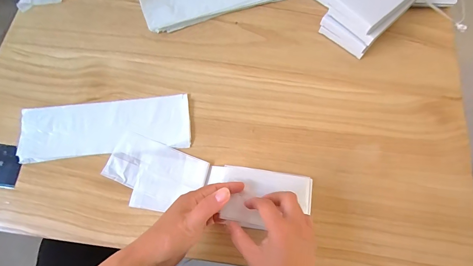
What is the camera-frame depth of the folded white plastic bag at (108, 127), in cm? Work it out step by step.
Opposite edges: (19, 136), (190, 120)
True size across the line of sight ≈ 26.6 cm
Apparent size = √((190 - 19)² + (136 - 120)²) = 172 px
Focal length ≈ 270 px
Distance from the camera = focal length × true size / apparent size = 270 × 26.6 / 172 = 41.8 cm
